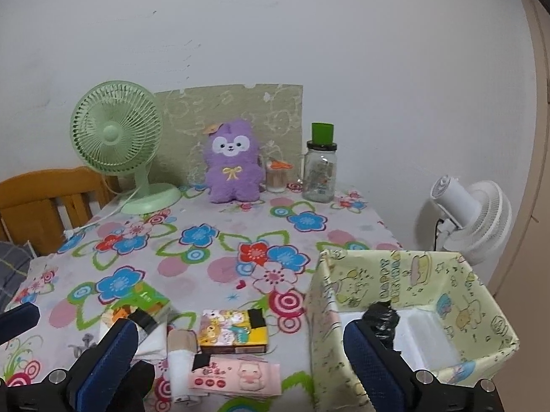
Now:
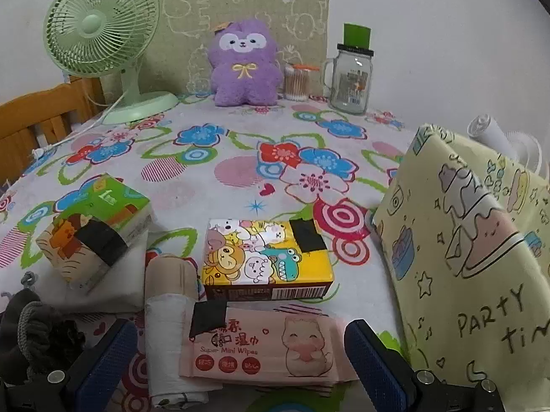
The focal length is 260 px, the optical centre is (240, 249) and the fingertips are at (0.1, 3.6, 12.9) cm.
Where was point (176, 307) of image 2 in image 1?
[185, 356]
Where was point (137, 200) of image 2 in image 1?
[162, 299]
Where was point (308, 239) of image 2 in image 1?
[256, 320]
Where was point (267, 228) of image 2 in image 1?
[234, 315]
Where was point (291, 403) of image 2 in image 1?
[243, 405]
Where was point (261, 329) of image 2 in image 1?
[227, 367]
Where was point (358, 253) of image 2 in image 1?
[293, 326]
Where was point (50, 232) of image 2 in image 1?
[111, 314]
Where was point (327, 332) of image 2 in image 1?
[263, 370]
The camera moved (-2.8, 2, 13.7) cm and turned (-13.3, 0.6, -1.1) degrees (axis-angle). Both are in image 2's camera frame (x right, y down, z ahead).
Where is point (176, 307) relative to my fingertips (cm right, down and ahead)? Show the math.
Same point in image 1: (185, 356)
Lens distortion: too large to triangulate
Estimated depth ≈ 13.6 cm
Right of the camera ≈ -3.5 cm
Down from the camera ≈ 3.2 cm
From the fingertips = (right, down, depth) − fingertips = (-3.5, 3.2, 13.6) − (0.1, 3.6, 12.9) = (-3.6, -0.4, 0.7) cm
Between the fingers? maybe
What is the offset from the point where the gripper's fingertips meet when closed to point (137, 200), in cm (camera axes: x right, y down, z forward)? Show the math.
Same point in image 1: (162, 299)
Lens distortion: too large to triangulate
Estimated depth ≈ 14.8 cm
Right of the camera ≈ -6.3 cm
Down from the camera ≈ -3.0 cm
From the fingertips = (right, down, depth) − fingertips = (-6.3, -3.0, 14.8) − (0.1, 3.6, 12.9) = (-6.4, -6.6, 1.9) cm
Between the fingers? no
